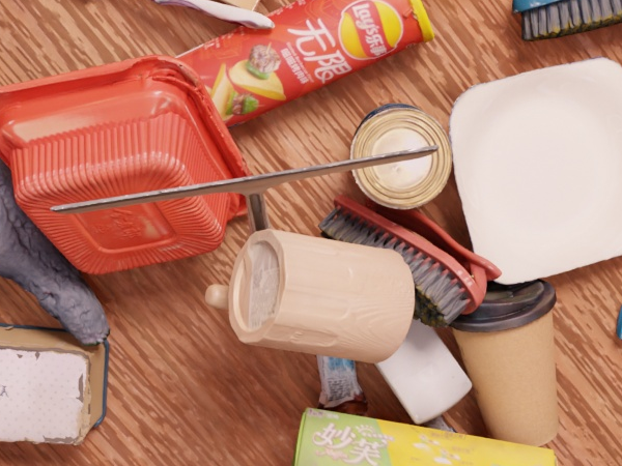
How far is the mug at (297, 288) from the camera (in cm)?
67.8
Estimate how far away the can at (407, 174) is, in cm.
73.3
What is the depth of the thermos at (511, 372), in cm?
78.3
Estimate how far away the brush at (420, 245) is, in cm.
74.1
